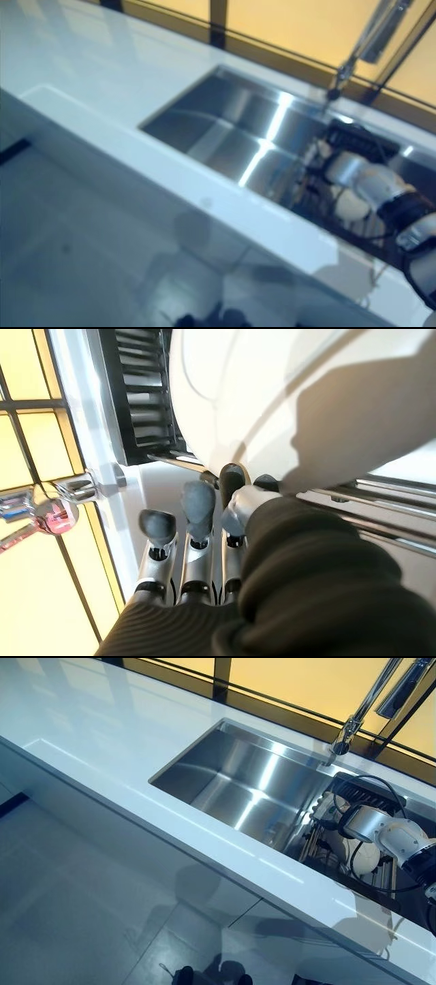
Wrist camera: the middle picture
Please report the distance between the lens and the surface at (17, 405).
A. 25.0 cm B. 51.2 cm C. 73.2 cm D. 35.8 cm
A

